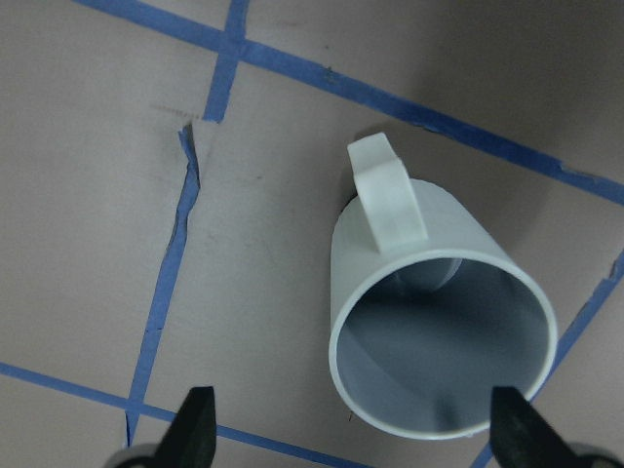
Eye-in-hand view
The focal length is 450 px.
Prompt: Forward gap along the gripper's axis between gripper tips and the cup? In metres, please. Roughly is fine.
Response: About 0.08 m along the axis.

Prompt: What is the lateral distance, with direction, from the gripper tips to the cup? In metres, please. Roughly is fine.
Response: Roughly 0.05 m to the right for the cup.

